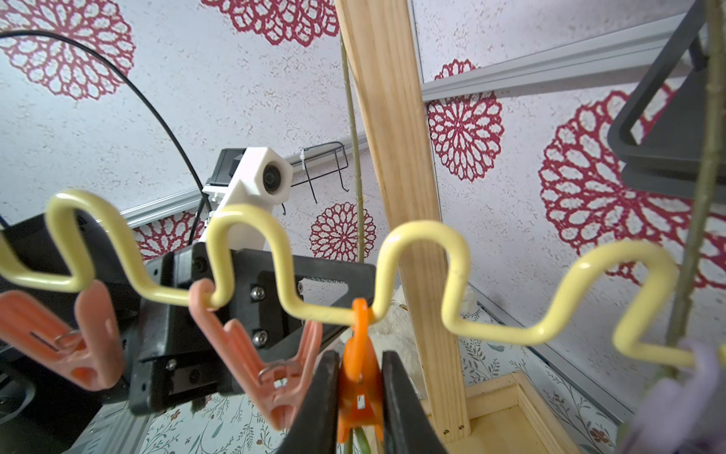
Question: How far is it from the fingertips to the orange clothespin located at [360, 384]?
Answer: 12 millimetres

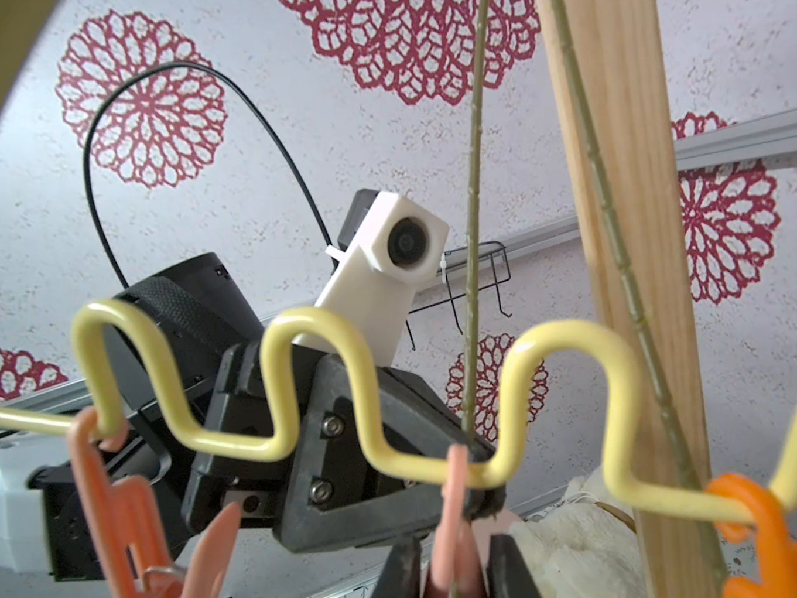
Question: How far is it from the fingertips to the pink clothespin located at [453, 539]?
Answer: 18 millimetres

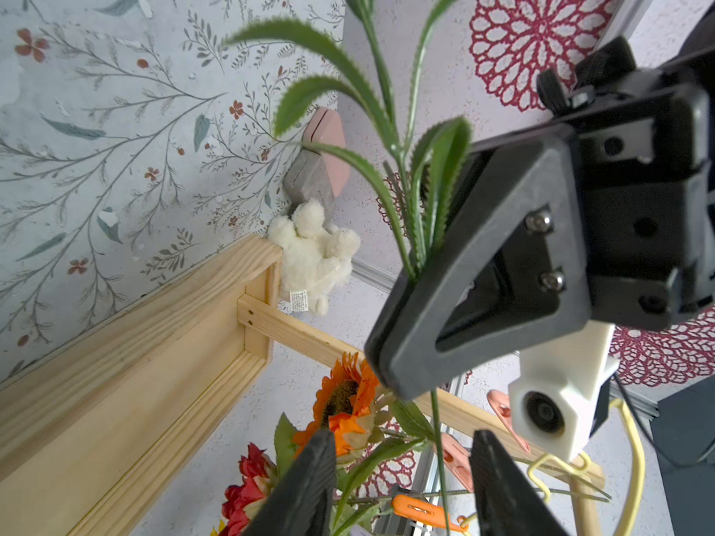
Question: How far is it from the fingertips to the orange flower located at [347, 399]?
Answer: 166 millimetres

